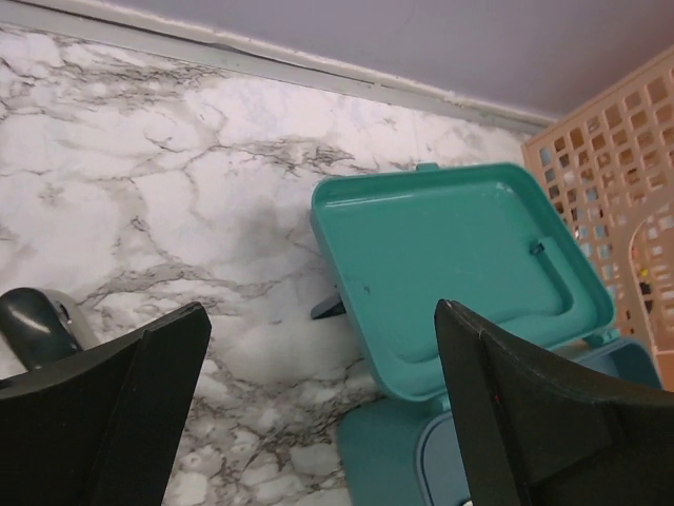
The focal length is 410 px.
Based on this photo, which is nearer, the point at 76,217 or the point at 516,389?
the point at 516,389

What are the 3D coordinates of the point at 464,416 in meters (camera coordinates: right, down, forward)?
(0.035, 0.045, 0.117)

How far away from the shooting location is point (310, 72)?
41.2 cm

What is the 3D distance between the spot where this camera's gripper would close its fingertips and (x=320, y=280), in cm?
20.7

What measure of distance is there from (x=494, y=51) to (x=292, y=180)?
260 mm

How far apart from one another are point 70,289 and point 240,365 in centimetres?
13.0

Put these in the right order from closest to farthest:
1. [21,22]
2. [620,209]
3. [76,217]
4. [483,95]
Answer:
[76,217], [21,22], [620,209], [483,95]

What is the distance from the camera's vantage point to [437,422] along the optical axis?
0.220 meters

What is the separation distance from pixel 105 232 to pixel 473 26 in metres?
0.377

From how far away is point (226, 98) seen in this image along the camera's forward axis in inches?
14.49

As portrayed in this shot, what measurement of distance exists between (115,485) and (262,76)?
1.235 feet

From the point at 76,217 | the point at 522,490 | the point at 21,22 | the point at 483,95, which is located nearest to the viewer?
the point at 522,490

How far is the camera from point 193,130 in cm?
34.8

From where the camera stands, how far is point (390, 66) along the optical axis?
44.2cm

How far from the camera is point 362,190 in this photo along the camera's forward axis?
0.308 m

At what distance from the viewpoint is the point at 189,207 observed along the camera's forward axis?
0.329 m

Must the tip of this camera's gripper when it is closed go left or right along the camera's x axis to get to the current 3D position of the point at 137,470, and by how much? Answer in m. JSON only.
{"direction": "left", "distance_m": 0.040}

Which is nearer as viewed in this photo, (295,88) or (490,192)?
(490,192)

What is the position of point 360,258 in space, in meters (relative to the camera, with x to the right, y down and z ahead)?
(0.014, 0.000, 0.287)

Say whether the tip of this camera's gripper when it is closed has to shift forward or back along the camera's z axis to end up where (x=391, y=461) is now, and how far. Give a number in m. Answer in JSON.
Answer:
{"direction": "forward", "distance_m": 0.088}

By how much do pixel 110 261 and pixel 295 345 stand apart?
15.1 centimetres

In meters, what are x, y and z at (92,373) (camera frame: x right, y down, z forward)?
(-0.050, 0.023, 0.082)

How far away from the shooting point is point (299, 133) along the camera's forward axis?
0.388 meters

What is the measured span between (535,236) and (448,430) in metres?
0.209

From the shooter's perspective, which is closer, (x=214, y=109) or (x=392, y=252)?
(x=392, y=252)

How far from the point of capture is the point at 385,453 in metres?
0.246

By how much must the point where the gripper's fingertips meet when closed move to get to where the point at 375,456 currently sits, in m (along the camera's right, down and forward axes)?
(0.029, 0.106, 0.110)
